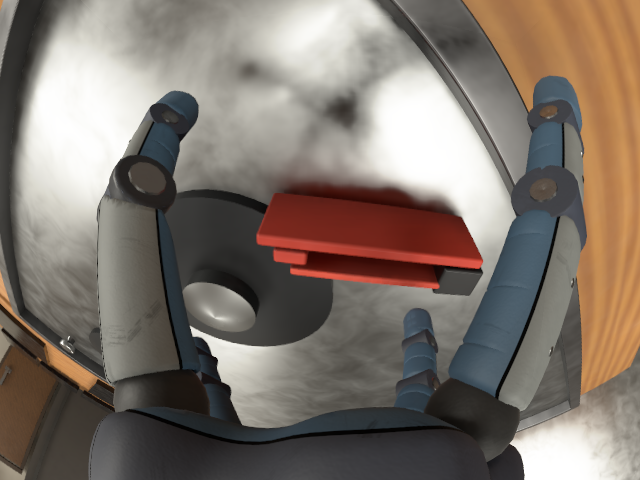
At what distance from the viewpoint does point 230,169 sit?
0.632ft

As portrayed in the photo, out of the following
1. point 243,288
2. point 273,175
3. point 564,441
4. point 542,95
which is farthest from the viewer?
point 564,441

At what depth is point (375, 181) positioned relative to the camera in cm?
19.0

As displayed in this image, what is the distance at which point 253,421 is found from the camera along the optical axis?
0.604 metres

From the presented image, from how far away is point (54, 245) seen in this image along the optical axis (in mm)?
271

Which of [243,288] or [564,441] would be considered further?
[564,441]

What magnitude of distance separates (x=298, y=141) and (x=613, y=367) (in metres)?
1.101

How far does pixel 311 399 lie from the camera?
0.450m

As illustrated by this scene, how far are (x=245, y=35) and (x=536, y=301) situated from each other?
0.179 metres

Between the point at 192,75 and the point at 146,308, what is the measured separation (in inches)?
6.50

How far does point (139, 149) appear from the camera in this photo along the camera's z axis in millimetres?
65

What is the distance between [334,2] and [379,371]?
0.397 meters

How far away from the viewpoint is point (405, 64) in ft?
0.457

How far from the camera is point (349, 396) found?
1.402 ft

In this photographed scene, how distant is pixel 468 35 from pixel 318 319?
0.252 m

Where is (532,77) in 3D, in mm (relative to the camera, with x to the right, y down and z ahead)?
(172, -132, 164)

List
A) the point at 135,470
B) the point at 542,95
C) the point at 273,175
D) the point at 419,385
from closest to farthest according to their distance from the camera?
1. the point at 135,470
2. the point at 542,95
3. the point at 419,385
4. the point at 273,175

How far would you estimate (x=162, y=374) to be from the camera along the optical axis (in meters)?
0.041

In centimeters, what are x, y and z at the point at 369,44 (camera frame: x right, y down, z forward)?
(2.8, -10.9, 13.4)

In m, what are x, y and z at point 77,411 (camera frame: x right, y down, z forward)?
(-2.675, 1.892, 1.991)

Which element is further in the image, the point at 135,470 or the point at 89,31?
the point at 89,31

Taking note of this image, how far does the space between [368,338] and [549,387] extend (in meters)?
0.494

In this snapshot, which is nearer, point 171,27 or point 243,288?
point 171,27
